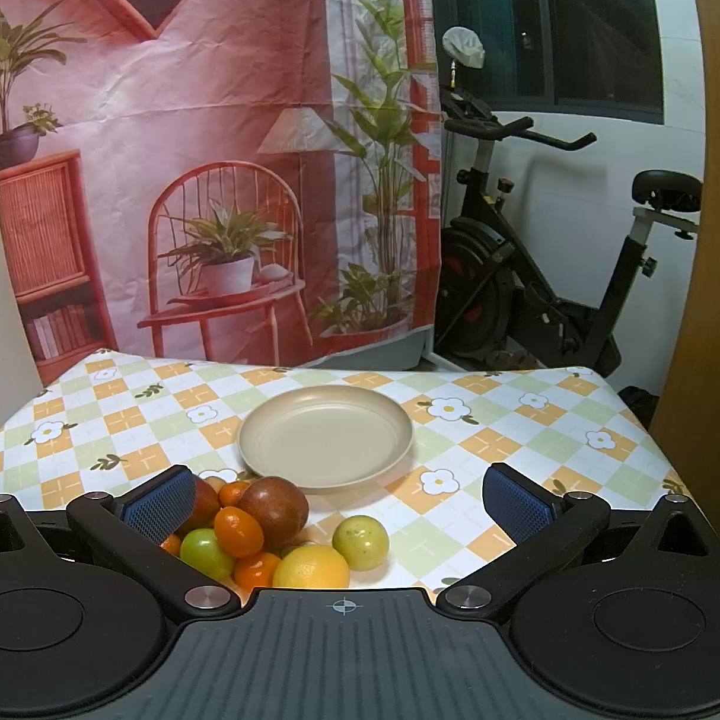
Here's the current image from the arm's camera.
In terms of distance to the camera, which is greater: the yellow fruit seen at <308, 566> or the beige plate? the beige plate
Order the yellow-green fruit seen at <360, 539> and the exercise bike by distance to the camera: which is closest? the yellow-green fruit
How wide should I open the fingers to get around the beige plate? roughly 19.7 centimeters
